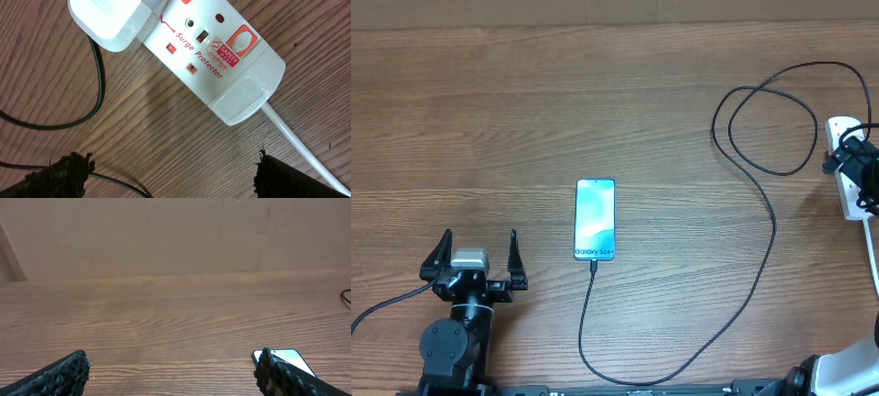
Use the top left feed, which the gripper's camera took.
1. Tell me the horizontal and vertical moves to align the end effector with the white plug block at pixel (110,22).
38 millimeters left, then 68 millimeters up
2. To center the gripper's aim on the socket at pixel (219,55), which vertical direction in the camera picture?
up
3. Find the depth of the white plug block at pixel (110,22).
about 105 millimeters
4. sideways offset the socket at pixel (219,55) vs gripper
34 millimeters right
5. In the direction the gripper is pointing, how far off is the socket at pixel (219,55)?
about 61 millimeters
